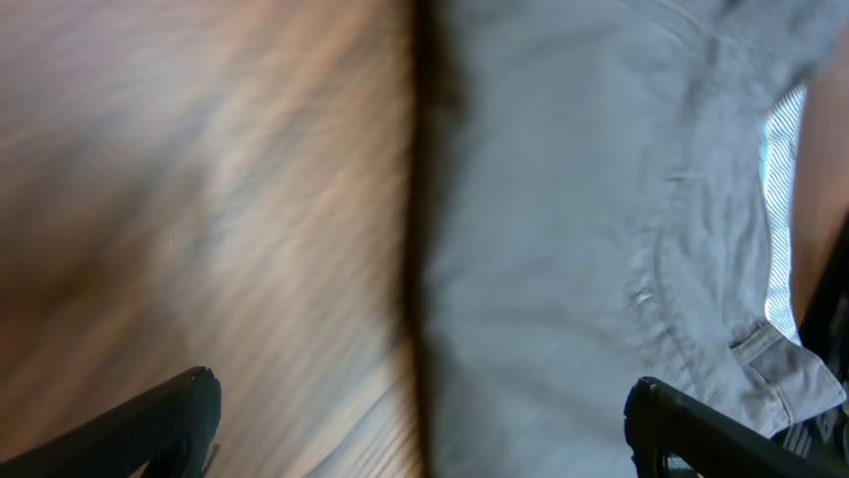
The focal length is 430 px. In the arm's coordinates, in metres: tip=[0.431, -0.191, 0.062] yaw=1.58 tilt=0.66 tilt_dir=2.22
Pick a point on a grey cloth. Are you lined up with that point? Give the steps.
Grey cloth: at (593, 278)
Spot straight below the gripper: (318, 317)
Error right in the image ≈ 0.140 m
Error up in the image ≈ 0.006 m
Image right, in the arm's axes = (cos(yaw), sin(yaw)) = (cos(1.58), sin(1.58)) = (-0.009, 1.000)
Image up, in the arm's axes = (-sin(yaw), cos(yaw)) = (-1.000, -0.009)
Move = error right · image right + error up · image up = 0.140 · (-0.009, 1.000) + 0.006 · (-1.000, -0.009) = (-0.007, 0.140) m
New position = tip + move = (0.431, -0.191) + (-0.007, 0.140) = (0.424, -0.051) m
Length of the move = √((-0.007)² + 0.140²) = 0.140 m
Lined up (within 0.02 m)? 0.140 ≥ 0.02, so no
